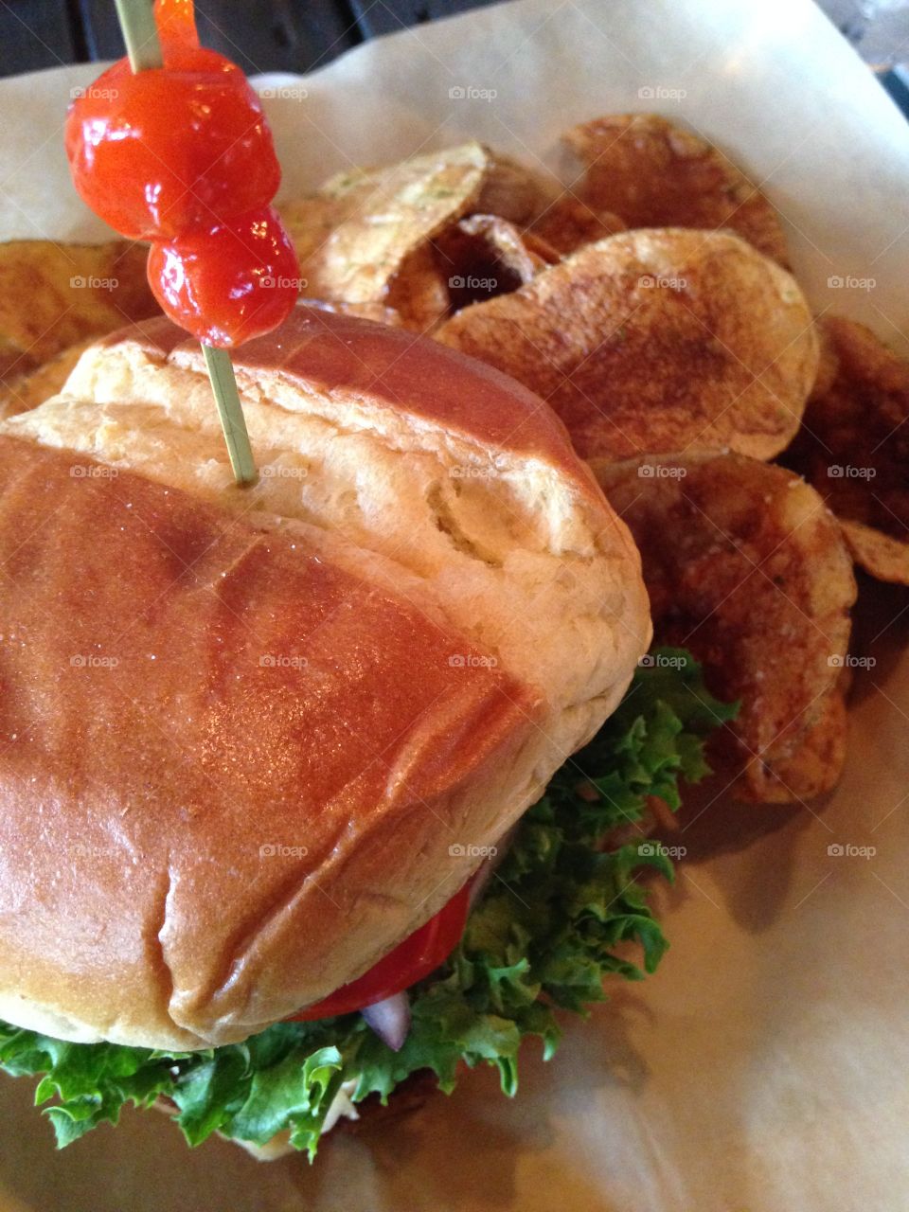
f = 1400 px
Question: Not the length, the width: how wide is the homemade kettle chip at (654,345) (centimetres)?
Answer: 3.9

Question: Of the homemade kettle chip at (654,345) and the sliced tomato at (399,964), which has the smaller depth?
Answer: sliced tomato

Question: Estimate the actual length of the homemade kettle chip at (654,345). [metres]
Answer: 0.066

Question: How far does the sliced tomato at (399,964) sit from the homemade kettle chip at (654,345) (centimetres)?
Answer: 11.8

